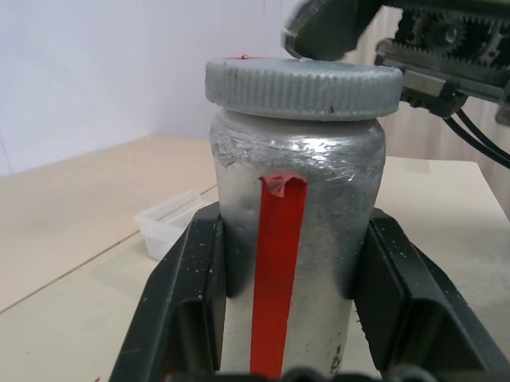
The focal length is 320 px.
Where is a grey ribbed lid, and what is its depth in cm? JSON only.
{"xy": [292, 89], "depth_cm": 5.8}
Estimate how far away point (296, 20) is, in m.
0.099
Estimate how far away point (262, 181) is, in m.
0.064
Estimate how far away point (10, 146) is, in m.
0.578
